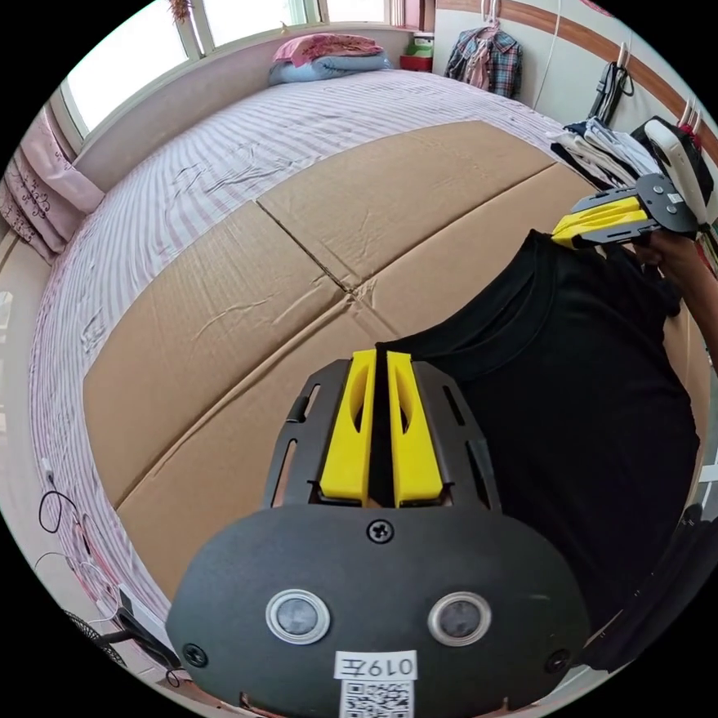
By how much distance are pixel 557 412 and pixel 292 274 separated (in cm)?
32.0

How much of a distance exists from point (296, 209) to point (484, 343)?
0.30 meters

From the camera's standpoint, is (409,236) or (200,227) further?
(200,227)

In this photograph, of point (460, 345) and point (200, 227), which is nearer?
point (460, 345)

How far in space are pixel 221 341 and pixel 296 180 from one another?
286mm

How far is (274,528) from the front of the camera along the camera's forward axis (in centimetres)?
4.8

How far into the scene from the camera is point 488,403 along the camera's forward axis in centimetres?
18.4

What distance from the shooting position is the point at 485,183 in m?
0.28

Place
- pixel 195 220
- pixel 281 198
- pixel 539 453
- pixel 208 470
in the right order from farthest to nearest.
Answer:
pixel 195 220
pixel 281 198
pixel 208 470
pixel 539 453

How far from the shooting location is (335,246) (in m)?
0.26

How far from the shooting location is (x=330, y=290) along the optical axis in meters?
0.24

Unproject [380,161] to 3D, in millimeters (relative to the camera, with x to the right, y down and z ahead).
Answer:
(31, -338, 305)

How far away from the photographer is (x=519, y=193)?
26.7 centimetres

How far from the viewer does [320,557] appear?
0.04 meters

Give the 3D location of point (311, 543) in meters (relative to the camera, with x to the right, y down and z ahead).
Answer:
(-0.012, 0.045, 0.045)

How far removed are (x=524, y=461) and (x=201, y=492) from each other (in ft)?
1.07

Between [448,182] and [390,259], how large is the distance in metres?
0.20

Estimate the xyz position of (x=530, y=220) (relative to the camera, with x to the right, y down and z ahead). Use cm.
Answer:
(25.7, -20.9, 24.8)

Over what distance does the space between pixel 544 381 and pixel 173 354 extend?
42.2cm

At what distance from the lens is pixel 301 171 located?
313 millimetres

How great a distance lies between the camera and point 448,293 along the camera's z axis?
22.6 centimetres

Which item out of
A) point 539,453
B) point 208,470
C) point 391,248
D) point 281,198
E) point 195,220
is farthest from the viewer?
point 195,220
